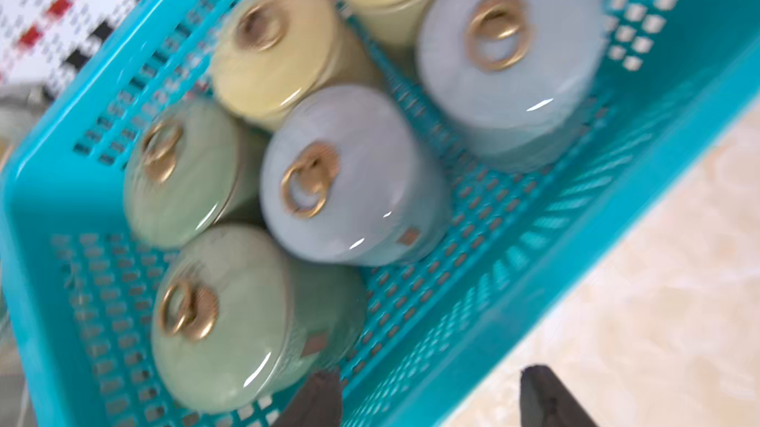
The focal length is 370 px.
lateral and vertical TCP move to the basket at [719, 6]	12 cm to the right, 8 cm up
the green canister at [256, 315] horizontal side vs hand	left
the green canister at [256, 315] depth estimate	16 cm
